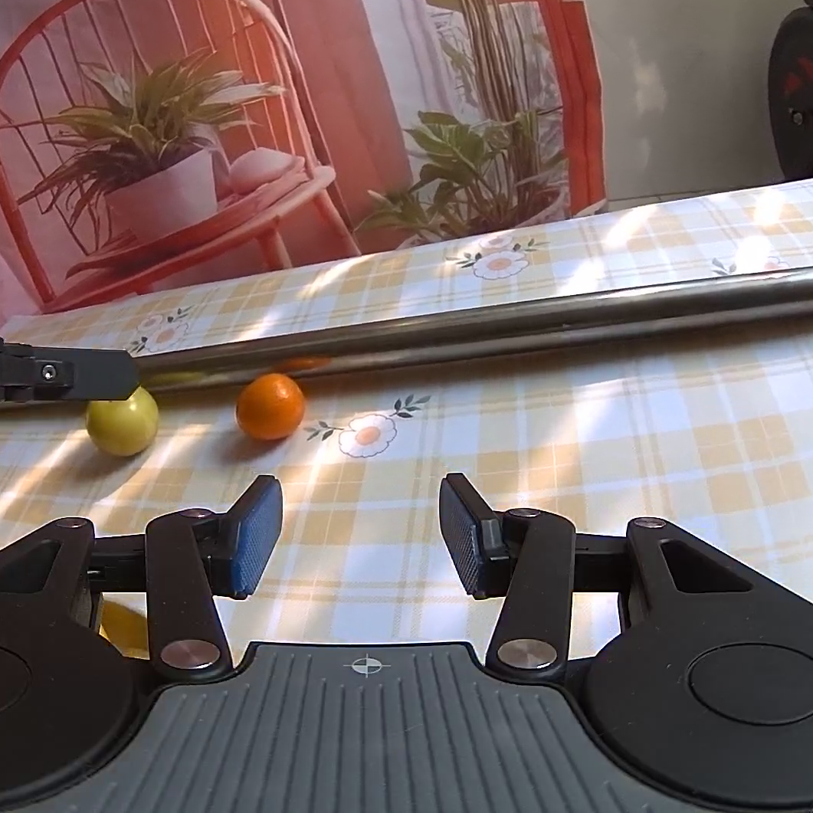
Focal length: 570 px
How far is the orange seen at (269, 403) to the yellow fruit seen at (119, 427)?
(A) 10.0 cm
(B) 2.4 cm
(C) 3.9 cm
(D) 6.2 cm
(A)
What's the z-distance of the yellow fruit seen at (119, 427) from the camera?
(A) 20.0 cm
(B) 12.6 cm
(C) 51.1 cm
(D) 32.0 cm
(D)
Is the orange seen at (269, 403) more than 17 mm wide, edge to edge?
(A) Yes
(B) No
(A)
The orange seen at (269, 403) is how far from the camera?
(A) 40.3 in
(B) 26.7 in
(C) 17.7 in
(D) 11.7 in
(D)
